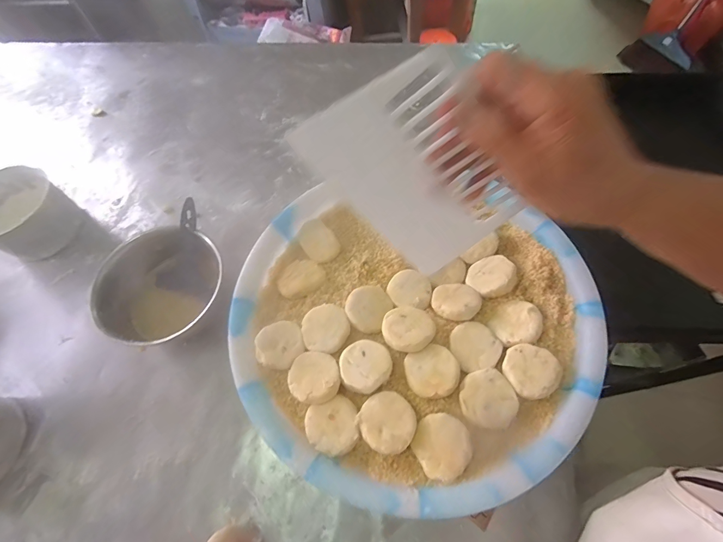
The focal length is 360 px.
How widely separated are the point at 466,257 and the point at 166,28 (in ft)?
7.218

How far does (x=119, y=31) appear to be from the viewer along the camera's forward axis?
5.919 feet

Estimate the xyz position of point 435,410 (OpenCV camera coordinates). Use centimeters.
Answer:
(7.8, 14.9, 38.0)

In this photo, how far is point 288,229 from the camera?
19.07 inches

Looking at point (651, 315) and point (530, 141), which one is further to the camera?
point (651, 315)

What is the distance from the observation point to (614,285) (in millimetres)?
518

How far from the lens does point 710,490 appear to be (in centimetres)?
22.2

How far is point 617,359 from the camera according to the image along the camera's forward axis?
2.846 feet

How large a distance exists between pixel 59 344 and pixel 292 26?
1.670 m

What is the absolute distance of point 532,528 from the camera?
408 mm

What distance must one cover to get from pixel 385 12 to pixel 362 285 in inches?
81.47

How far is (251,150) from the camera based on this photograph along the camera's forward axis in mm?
710

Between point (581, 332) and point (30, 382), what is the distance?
747 mm

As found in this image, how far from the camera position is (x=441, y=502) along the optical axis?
32.2cm

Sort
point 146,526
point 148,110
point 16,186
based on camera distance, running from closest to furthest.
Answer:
1. point 146,526
2. point 16,186
3. point 148,110

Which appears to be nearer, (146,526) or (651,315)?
(146,526)

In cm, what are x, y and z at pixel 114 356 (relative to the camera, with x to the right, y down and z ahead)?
(-36.9, 12.7, 53.3)

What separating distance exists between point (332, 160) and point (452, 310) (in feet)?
0.785

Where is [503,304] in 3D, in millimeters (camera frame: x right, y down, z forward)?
(170, 40, 427)

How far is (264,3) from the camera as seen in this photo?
6.022ft

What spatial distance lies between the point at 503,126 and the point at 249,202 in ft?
1.695

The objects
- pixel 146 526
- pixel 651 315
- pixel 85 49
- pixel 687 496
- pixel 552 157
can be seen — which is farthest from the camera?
pixel 85 49

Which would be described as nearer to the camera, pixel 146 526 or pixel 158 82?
pixel 146 526
